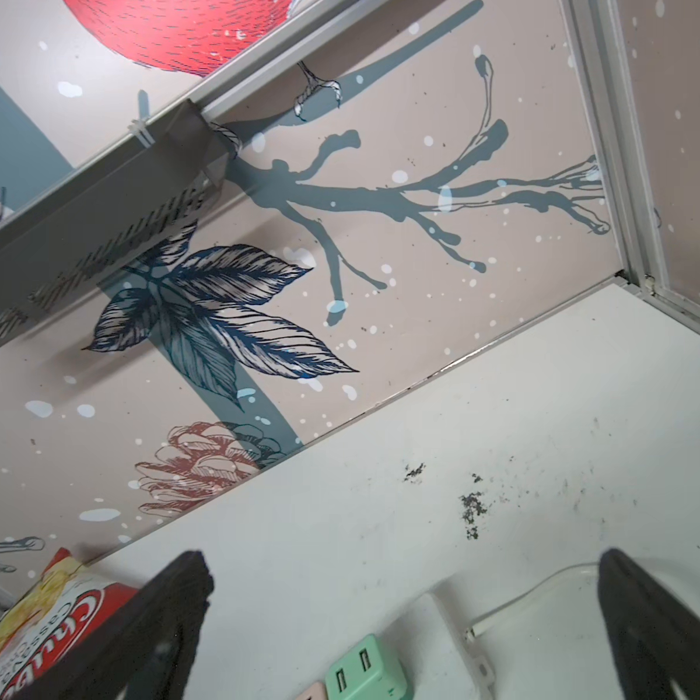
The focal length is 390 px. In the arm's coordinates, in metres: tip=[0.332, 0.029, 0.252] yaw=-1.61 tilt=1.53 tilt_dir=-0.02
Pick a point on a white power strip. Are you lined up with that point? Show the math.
White power strip: at (448, 672)
Where the gripper would land, going straight down: below the image
Error right in the image ≈ -0.072 m
Error up in the image ≈ 0.072 m
Image right, in the arm's axes = (cos(yaw), sin(yaw)) = (cos(-1.61), sin(-1.61)) = (-0.039, -0.999)
Image up, in the arm's axes = (-sin(yaw), cos(yaw)) = (0.999, -0.039)
Move = error right × image right + error up × image up = -0.072 × (-0.039, -0.999) + 0.072 × (0.999, -0.039) = (0.075, 0.069) m
New position = tip + move = (0.332, 0.029) + (0.075, 0.069) = (0.407, 0.098) m
Length of the move = √(0.075² + 0.069²) = 0.102 m
Lined up (within 0.02 m)? 0.102 ≥ 0.02, so no
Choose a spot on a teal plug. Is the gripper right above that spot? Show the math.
Teal plug: at (366, 674)
Where the gripper would land, going straight down: below the image
Error right in the image ≈ -0.110 m
Error up in the image ≈ 0.063 m
Image right, in the arm's axes = (cos(yaw), sin(yaw)) = (cos(-1.61), sin(-1.61)) = (-0.039, -0.999)
Image up, in the arm's axes = (-sin(yaw), cos(yaw)) = (0.999, -0.039)
Move = error right × image right + error up × image up = -0.110 × (-0.039, -0.999) + 0.063 × (0.999, -0.039) = (0.067, 0.107) m
New position = tip + move = (0.332, 0.029) + (0.067, 0.107) = (0.399, 0.136) m
Length of the move = √(0.067² + 0.107²) = 0.126 m
Lined up (within 0.02 m)? 0.126 ≥ 0.02, so no
